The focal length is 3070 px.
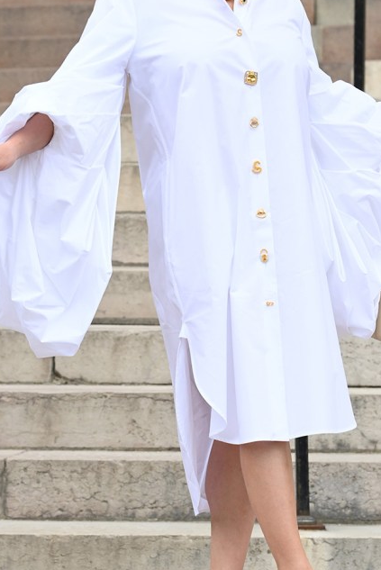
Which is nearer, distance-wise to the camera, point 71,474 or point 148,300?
point 71,474

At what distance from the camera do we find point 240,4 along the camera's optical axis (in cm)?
683

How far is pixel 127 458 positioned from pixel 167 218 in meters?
2.25

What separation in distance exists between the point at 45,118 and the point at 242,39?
1.53ft

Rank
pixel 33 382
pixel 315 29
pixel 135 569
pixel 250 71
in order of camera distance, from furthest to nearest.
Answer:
pixel 315 29 > pixel 33 382 > pixel 135 569 > pixel 250 71

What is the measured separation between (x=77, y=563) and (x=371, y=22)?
20.7 feet

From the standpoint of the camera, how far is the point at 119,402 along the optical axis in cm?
931

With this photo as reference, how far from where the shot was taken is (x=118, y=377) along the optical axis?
979 centimetres

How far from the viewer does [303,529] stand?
839 cm

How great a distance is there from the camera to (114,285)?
10424 mm

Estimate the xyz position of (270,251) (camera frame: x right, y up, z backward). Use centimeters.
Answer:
(17, 7, -662)

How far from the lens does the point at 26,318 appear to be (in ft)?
21.9

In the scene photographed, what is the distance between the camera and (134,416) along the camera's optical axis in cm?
928

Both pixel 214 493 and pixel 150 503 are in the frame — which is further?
pixel 150 503

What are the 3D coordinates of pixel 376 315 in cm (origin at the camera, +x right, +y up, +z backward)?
(43, -7, -708)

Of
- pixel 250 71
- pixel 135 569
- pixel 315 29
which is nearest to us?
pixel 250 71

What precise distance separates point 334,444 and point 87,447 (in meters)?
0.76

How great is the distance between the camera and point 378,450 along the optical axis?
9.09 metres

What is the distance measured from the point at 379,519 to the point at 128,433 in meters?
0.99

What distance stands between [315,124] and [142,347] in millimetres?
2777

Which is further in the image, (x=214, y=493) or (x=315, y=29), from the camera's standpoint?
(x=315, y=29)

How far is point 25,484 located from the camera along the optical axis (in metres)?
8.82

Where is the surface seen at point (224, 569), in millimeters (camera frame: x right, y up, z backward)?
(77, -639, -6899)
